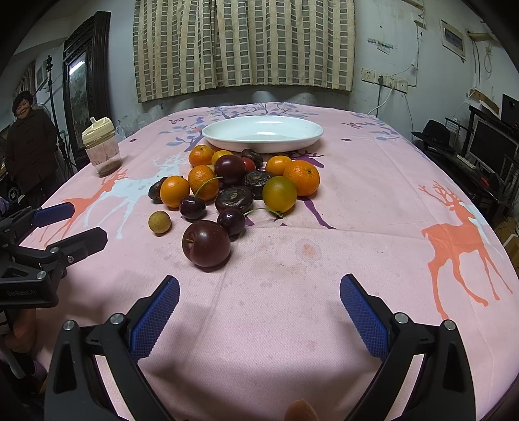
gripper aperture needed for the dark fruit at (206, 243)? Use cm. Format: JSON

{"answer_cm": 3.9}

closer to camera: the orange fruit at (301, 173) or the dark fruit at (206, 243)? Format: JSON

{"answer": "dark fruit"}

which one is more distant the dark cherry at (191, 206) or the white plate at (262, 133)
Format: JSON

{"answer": "white plate"}

